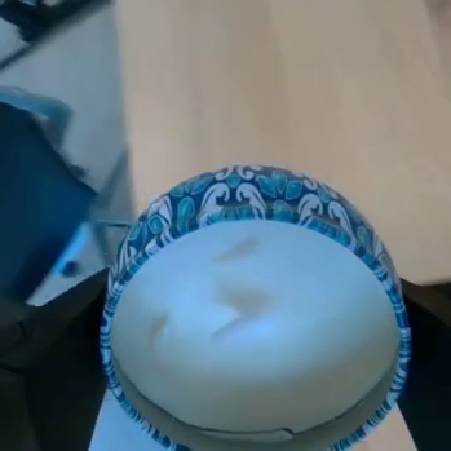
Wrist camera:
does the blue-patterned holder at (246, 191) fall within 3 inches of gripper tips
Yes.
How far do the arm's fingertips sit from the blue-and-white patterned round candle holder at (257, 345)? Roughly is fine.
Right now, the blue-and-white patterned round candle holder at (257, 345) is 3 centimetres from the gripper tips.
